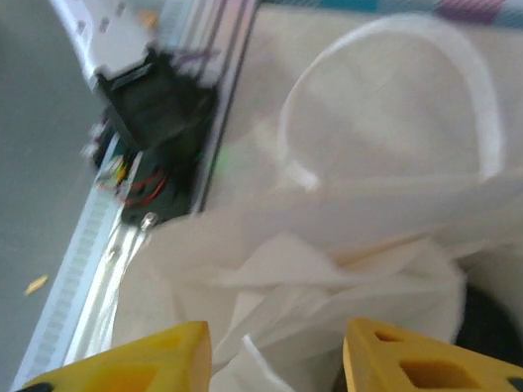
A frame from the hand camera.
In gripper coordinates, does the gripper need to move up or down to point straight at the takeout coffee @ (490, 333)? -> down
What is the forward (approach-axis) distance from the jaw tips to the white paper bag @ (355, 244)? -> approximately 81 millimetres
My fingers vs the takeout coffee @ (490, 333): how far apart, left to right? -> right 136 millimetres
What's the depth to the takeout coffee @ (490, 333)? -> approximately 242 millimetres
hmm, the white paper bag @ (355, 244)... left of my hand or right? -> right
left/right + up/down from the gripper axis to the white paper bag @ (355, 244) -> right 36 millimetres / down 25 millimetres
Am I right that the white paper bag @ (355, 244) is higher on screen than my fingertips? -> yes
